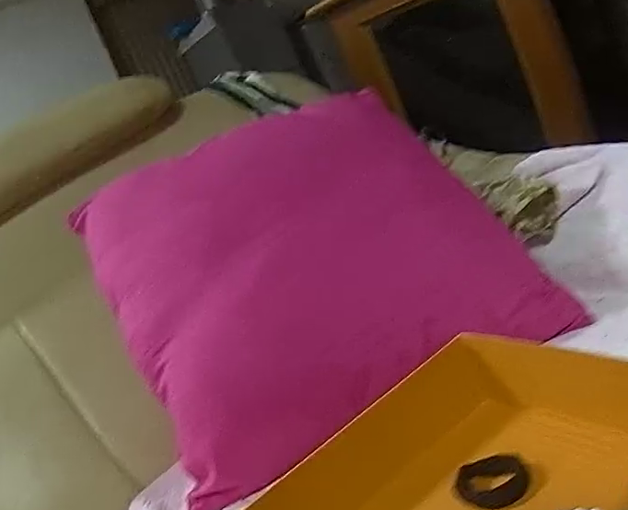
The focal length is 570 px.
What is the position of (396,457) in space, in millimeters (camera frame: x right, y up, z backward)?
(56, -137, -365)

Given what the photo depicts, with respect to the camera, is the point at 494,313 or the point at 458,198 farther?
the point at 458,198

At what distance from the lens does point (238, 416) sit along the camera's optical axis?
1.379 ft

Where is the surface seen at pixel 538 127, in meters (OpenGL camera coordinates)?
(0.357, 0.229, -0.877)

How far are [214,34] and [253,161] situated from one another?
4085 millimetres

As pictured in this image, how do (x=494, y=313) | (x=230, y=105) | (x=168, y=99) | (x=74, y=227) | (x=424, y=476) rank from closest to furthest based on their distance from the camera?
(x=424, y=476) → (x=494, y=313) → (x=74, y=227) → (x=168, y=99) → (x=230, y=105)

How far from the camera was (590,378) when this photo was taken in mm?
305

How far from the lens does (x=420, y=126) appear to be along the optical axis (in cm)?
104.4

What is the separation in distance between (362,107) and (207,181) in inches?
8.16

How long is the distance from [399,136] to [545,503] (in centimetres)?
40.5

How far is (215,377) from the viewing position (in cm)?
42.7

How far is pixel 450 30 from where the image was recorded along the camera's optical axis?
90.1cm

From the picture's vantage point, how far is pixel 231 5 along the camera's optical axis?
4.196m

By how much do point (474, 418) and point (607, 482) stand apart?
0.129 metres

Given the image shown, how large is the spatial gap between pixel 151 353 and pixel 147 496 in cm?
13.5

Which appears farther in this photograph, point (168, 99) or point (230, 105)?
point (230, 105)

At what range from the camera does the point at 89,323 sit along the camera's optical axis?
0.554 m

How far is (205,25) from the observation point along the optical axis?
4218 millimetres

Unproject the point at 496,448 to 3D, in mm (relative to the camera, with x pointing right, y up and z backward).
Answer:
(122, -125, -345)

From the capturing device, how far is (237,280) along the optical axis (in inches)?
18.02

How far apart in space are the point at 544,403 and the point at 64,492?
1.412 ft

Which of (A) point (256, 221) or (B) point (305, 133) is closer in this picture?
(A) point (256, 221)

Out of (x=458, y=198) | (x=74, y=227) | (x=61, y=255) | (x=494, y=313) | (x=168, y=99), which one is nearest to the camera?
(x=494, y=313)
